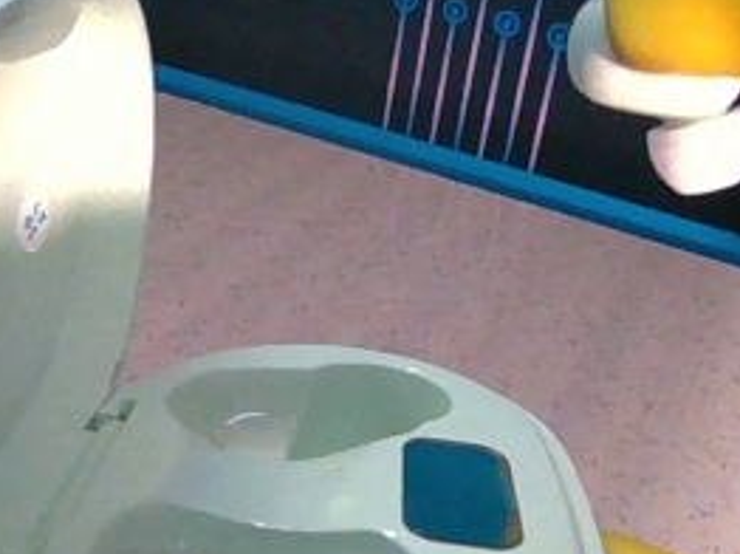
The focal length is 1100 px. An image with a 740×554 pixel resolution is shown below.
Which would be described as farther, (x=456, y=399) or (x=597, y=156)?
(x=597, y=156)

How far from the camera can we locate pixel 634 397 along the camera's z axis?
518 mm

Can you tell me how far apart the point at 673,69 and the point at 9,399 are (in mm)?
86

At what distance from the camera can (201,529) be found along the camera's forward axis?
7.6cm

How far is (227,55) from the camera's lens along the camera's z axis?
830 millimetres

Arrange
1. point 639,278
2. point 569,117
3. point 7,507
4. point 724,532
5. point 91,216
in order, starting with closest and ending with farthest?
point 7,507 < point 91,216 < point 724,532 < point 639,278 < point 569,117

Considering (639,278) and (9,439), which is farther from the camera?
(639,278)

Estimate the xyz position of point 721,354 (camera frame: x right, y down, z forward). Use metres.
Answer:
(0.174, 0.038, 0.563)

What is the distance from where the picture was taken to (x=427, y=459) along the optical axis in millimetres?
88

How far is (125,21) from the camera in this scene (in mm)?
91

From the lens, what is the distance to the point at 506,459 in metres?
0.09

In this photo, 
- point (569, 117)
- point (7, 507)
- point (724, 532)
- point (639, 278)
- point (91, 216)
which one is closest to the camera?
point (7, 507)

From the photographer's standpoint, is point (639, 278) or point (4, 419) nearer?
point (4, 419)

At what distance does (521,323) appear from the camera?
0.56m

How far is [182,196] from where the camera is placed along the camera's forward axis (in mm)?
638

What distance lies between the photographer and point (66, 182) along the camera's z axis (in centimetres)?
9.2

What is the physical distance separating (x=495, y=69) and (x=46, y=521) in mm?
692

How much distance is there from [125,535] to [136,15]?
0.04 meters

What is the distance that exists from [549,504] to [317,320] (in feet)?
1.50

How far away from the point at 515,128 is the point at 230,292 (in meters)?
0.28

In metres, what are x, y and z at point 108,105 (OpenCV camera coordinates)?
(-0.023, -0.015, 0.095)

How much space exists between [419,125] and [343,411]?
693 mm

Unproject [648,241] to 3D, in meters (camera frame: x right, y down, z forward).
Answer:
(0.165, -0.022, 0.668)
